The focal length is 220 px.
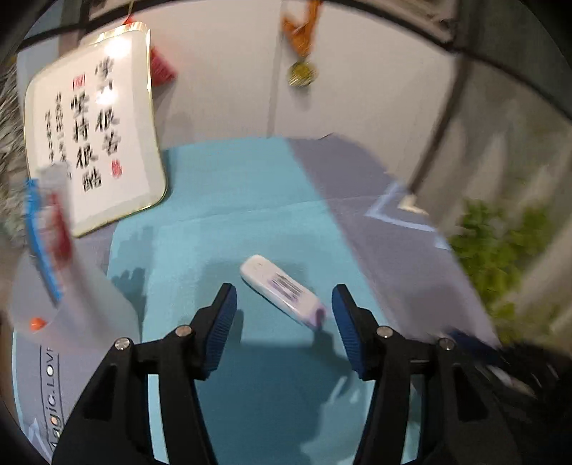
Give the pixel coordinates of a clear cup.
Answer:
[67,304]

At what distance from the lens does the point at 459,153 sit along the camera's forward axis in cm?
55.0

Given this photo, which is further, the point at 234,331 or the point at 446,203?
the point at 446,203

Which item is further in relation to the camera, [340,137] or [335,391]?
[340,137]

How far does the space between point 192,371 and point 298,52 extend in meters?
0.539

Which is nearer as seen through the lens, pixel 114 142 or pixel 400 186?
pixel 114 142

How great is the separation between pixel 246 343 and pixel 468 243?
458mm

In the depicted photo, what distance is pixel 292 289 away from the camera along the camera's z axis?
0.541 feet

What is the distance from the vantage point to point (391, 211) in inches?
10.59

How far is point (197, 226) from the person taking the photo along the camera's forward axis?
0.214 m

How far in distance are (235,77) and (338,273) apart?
46.9 cm

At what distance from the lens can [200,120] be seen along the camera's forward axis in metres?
0.457

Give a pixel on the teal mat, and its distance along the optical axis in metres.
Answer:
[232,199], 0.248 metres

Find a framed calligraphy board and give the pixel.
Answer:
[93, 142]

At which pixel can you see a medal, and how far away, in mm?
(302, 74), 401 mm

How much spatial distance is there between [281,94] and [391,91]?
306mm

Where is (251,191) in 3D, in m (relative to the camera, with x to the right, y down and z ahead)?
(-0.043, -0.051, 0.260)

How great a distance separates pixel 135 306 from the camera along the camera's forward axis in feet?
0.488

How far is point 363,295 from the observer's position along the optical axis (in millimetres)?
185

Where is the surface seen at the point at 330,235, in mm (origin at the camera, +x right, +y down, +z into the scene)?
(45, 2, 229)

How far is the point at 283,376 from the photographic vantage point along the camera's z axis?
0.134 metres
